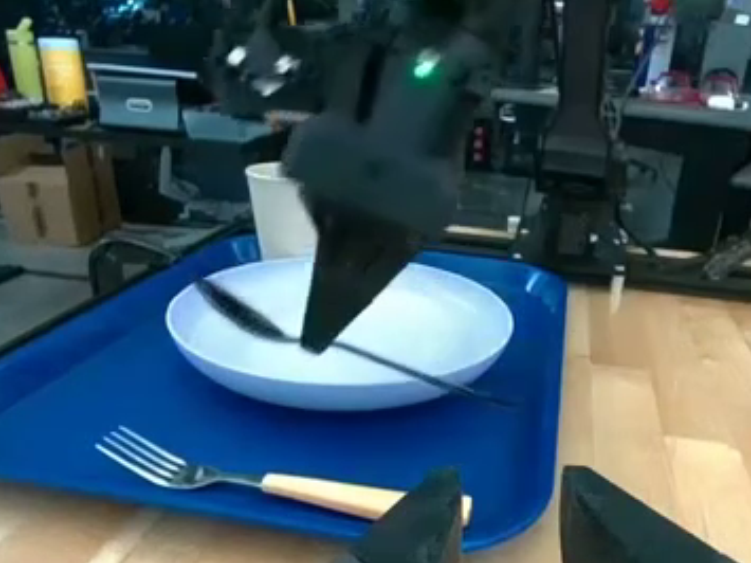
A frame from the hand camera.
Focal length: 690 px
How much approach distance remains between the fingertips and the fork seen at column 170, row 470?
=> Approx. 23.9 cm.
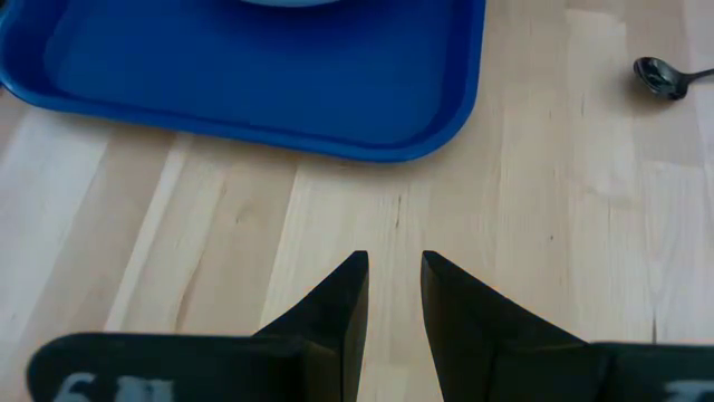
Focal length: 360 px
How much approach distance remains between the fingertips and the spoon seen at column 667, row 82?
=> Approx. 18.1 cm.
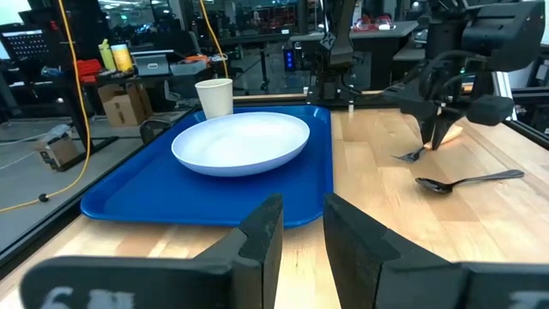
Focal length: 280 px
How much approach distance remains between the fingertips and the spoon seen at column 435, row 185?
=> Approx. 24.0 cm.
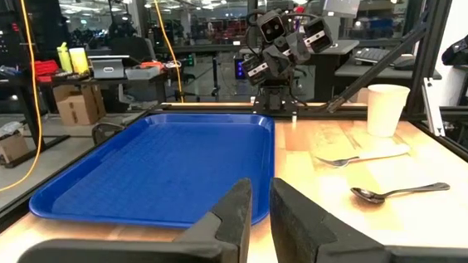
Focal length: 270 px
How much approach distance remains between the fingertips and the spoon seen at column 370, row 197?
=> Approx. 23.7 cm.
